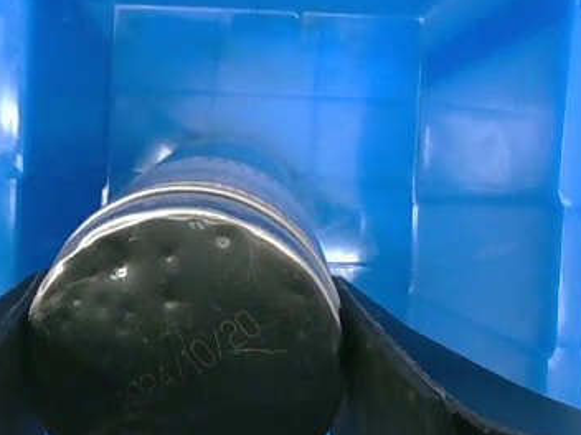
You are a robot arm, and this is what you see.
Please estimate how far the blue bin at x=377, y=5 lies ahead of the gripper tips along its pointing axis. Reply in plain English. 13.8 cm or so.
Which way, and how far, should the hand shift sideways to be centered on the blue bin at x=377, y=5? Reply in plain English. It comes to 7.1 cm to the right.
